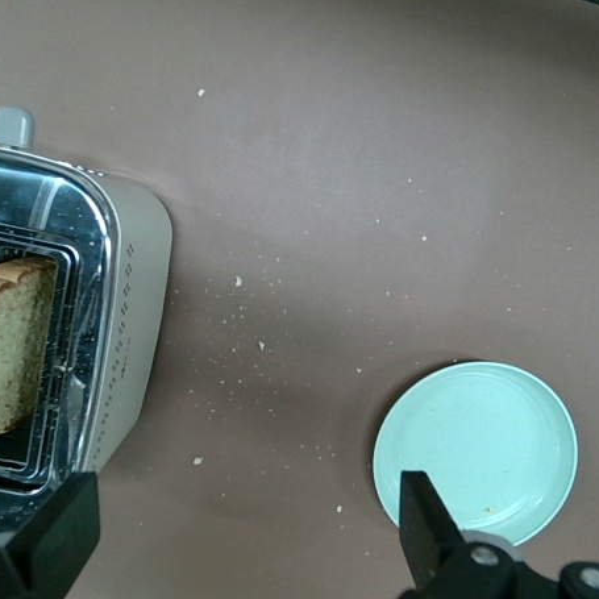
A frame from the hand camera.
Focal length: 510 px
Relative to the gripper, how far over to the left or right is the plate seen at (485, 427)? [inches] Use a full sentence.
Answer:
Lining my fingers up with the plate seen at (485, 427) takes a sideways move of 8 inches right.
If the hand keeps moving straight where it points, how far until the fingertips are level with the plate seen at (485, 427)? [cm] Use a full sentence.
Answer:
The approach depth from the fingertips to the plate seen at (485, 427) is about 33 centimeters.
